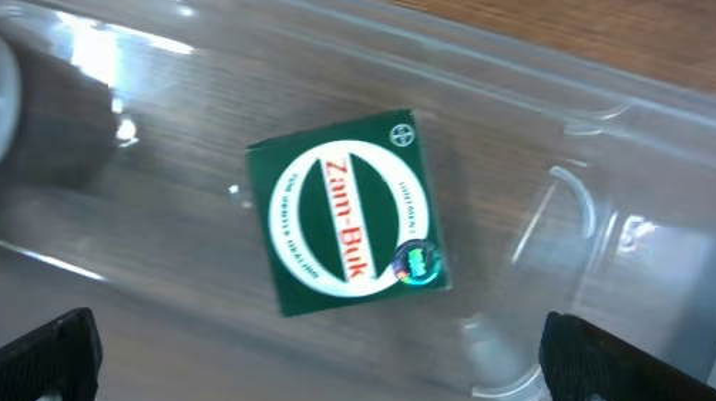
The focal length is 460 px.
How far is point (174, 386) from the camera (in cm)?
20.6
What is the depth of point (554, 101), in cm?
18.4
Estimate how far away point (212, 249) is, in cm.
20.1
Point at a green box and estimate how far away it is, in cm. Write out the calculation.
Position in the image: (350, 223)
Edge pixels: (328, 127), (368, 300)
Span in the image = √((368 - 328)² + (300 - 127)²) = 178 px
Physical span ≈ 6.3 cm
Distance = focal length × physical span / span in the image = 460 × 6.3 / 178 = 16.3 cm
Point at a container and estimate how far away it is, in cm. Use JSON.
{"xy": [612, 185], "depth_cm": 18.4}
